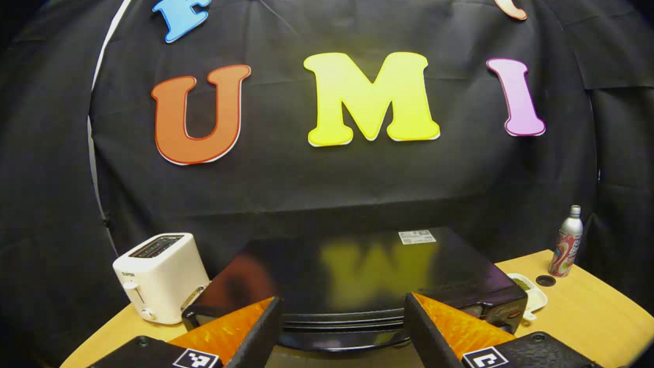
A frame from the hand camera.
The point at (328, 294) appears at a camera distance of 8.4 in.
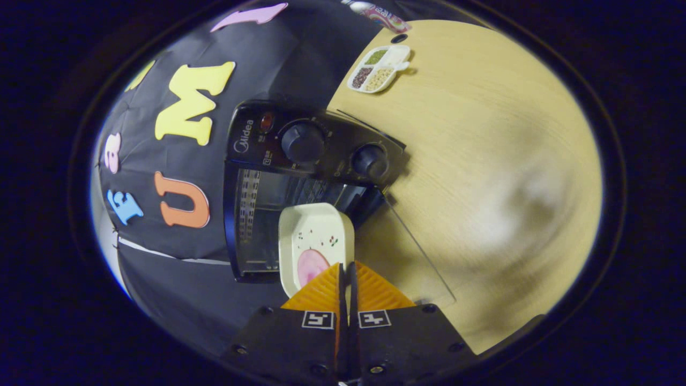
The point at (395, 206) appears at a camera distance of 9.2 in.
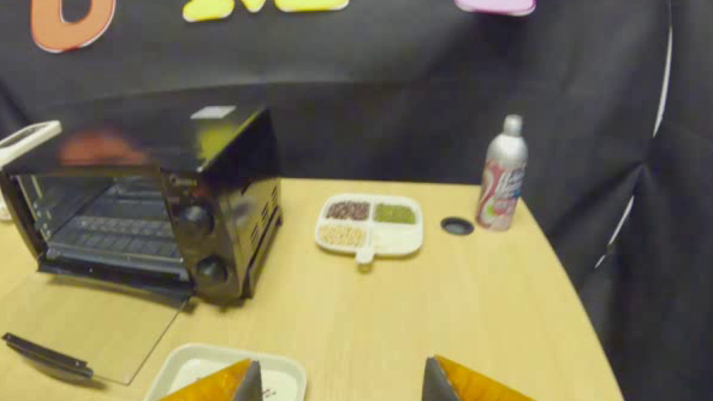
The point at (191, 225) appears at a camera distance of 14.0 in.
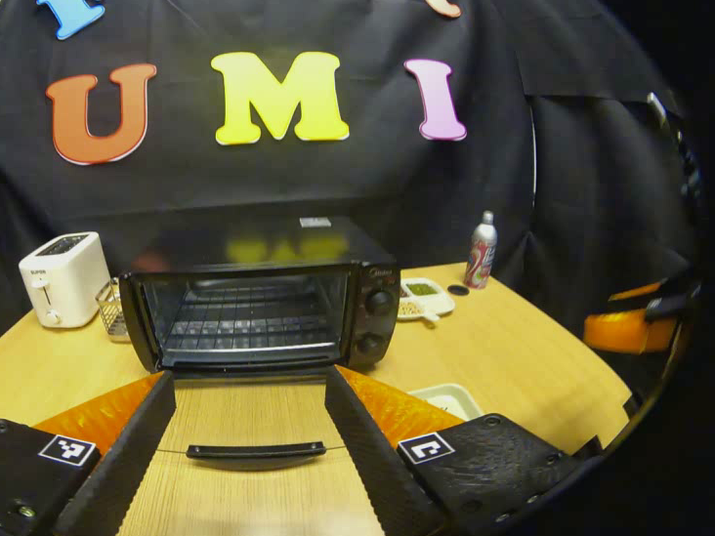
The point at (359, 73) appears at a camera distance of 28.1 in.
